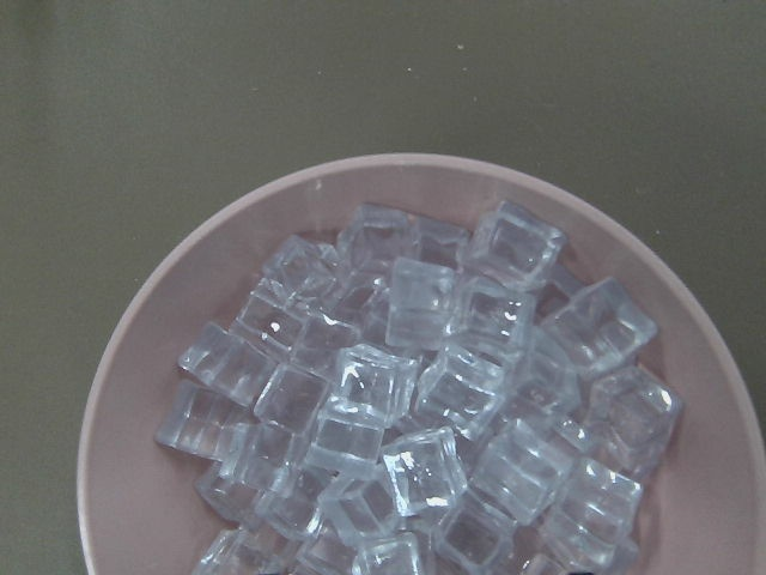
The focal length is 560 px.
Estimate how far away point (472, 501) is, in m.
0.195
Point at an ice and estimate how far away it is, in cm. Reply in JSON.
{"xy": [421, 461], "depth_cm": 19.4}
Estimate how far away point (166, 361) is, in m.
0.195
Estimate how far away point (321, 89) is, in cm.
26.3
